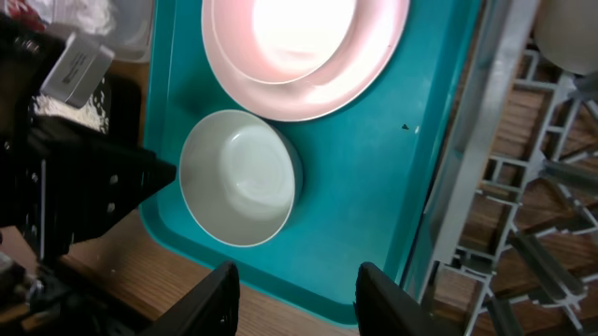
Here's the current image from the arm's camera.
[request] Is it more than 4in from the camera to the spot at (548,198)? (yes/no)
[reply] Yes
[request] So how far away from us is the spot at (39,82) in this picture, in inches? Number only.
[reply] 6.4
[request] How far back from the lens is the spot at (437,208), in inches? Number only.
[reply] 7.7
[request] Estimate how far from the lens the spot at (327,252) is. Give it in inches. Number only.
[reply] 11.3
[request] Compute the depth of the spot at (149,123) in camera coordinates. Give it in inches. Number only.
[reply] 13.5
